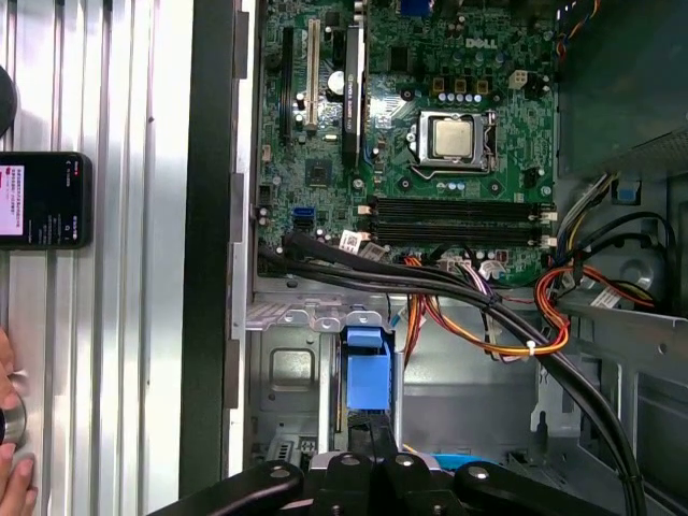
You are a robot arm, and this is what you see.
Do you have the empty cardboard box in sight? No
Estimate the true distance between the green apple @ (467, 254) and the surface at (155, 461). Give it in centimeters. Not visible
Is there a phone in this image? Yes
Work out how far the surface at (58, 375) is from the camera's viewpoint. Give it in centimeters. 35.5 centimetres
